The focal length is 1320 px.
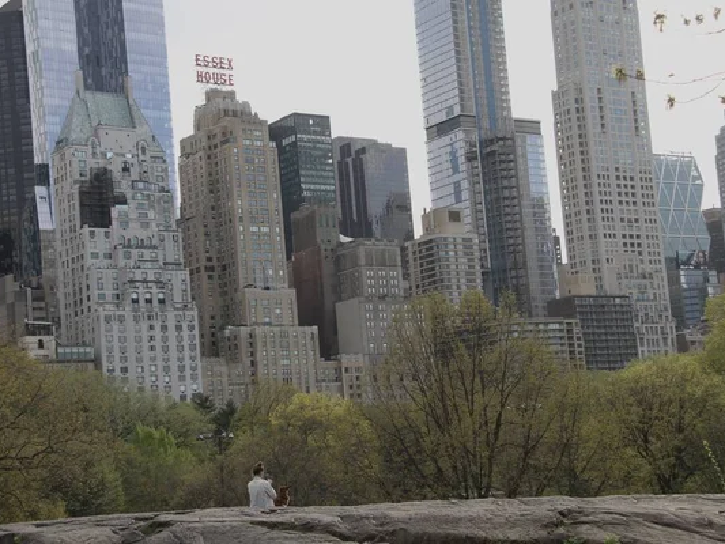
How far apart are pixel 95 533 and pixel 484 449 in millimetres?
30698

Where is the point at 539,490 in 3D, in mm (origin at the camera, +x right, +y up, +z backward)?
(7093, -8757, -52929)

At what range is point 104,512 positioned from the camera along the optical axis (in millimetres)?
75647

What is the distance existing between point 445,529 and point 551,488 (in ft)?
111

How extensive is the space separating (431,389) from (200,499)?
20.8 meters

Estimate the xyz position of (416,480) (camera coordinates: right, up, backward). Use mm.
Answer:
(2243, -8607, -54426)

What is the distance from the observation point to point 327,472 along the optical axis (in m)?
67.4

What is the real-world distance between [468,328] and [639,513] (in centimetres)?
3294

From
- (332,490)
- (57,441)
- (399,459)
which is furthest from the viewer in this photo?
(332,490)

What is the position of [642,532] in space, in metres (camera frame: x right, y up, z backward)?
(5.16, -4.80, -24.28)

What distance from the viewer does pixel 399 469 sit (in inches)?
2195

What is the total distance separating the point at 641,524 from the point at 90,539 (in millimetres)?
10259

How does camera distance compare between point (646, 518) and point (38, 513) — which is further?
point (38, 513)

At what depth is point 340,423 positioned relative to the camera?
72.9 m

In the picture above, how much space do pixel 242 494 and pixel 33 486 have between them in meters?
21.2

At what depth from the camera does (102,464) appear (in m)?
76.2

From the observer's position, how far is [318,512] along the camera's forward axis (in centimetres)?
2574

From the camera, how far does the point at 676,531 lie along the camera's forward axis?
24.5 metres

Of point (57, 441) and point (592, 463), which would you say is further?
point (592, 463)

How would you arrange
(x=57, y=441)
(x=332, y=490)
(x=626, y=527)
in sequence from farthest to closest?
(x=332, y=490) > (x=57, y=441) > (x=626, y=527)

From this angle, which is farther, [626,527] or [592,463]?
[592,463]

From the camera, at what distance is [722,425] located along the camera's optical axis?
2526 inches

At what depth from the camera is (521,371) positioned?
55.7 meters
